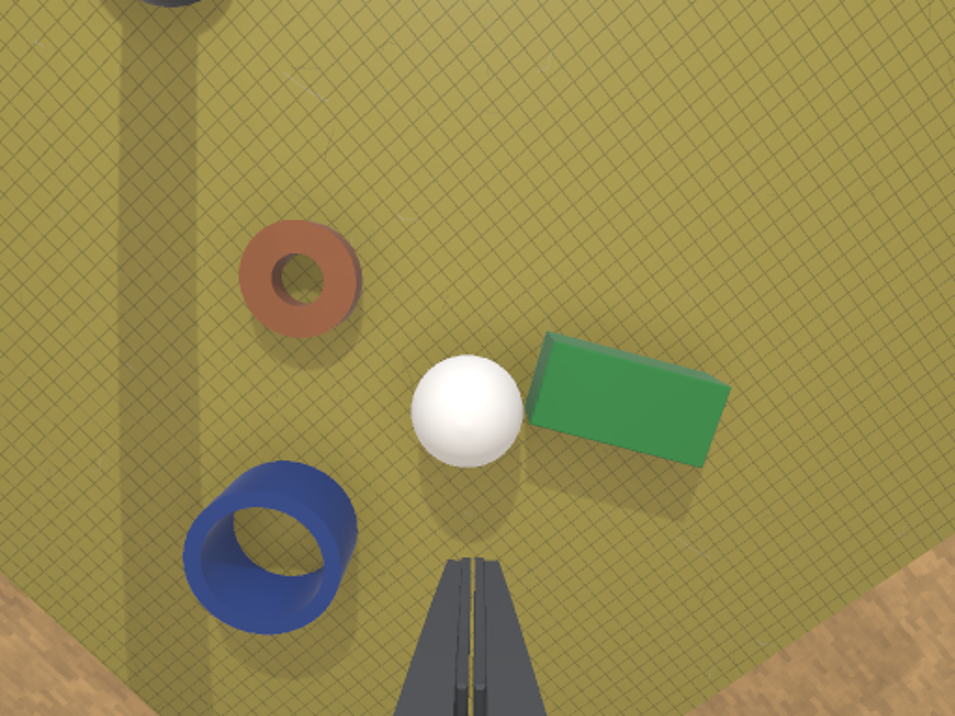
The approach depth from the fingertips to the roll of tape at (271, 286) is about 0.241m.
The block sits 0.235m from the gripper's fingertips.
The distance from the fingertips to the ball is 0.193m.
